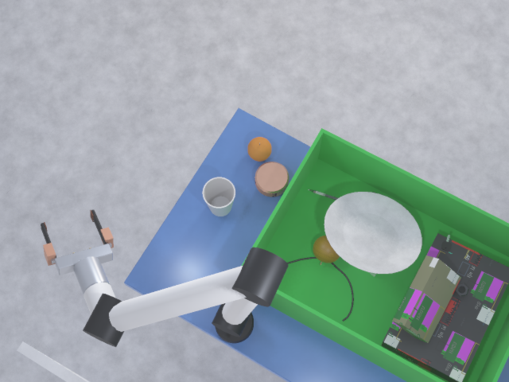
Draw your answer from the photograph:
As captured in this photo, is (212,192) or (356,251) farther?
(212,192)

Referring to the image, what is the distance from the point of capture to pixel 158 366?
106.64 inches

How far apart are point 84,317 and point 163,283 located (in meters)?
0.866

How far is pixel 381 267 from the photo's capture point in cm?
185.1

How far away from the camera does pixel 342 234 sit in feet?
6.235

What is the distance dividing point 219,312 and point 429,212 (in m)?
0.589

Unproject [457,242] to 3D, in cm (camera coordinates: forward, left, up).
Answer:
(202.7, -50.1, -12.6)

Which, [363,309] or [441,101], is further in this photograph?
[441,101]

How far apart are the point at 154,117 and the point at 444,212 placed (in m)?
1.353

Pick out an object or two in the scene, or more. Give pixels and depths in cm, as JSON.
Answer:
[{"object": "can", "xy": [271, 179], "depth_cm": 204.8}]

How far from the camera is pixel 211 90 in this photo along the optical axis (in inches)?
119.79

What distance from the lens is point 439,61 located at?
308.1cm

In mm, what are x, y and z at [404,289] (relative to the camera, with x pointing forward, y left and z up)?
(1988, -362, -237)

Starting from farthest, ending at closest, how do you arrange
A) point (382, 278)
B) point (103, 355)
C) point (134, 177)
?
point (134, 177), point (103, 355), point (382, 278)

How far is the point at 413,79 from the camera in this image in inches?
120.37

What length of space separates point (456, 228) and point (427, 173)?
3.031 feet

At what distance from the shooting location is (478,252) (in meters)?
1.956

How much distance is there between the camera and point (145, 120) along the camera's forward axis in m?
3.002
